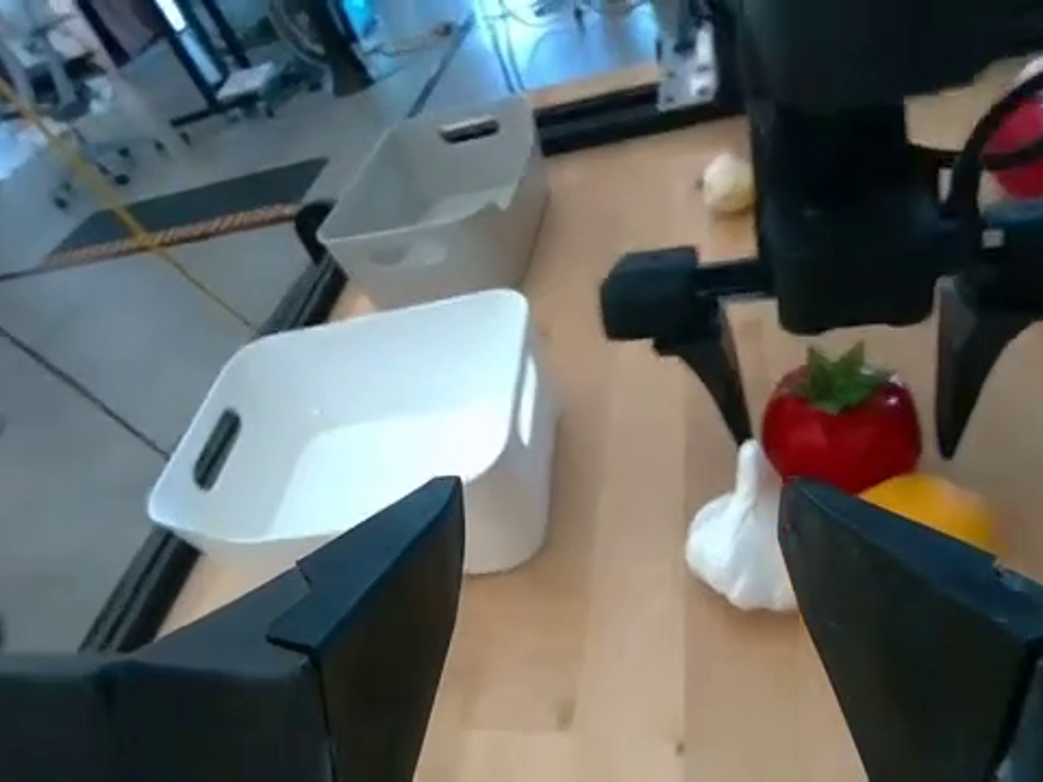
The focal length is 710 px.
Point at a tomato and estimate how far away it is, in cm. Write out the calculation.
Position in the image: (844, 437)
Edges: (764, 428), (916, 413)
Apparent size = sqrt((916 - 764)^2 + (428 - 413)^2) = 153 px
Actual size: about 6.2 cm
Depth = focal length * actual size / apparent size = 710 * 6.2 / 153 = 28.8 cm
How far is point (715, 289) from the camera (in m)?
0.28
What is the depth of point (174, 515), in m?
0.36
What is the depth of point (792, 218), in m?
0.22
